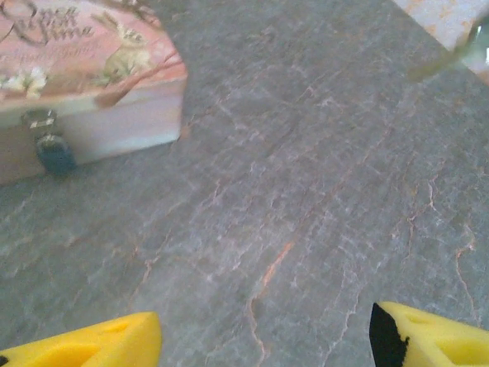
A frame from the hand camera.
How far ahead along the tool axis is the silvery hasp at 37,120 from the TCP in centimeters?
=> 16.6 centimetres.
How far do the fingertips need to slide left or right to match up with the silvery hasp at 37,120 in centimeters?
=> 16.7 centimetres left.
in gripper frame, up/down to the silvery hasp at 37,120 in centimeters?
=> 2.1 centimetres up.
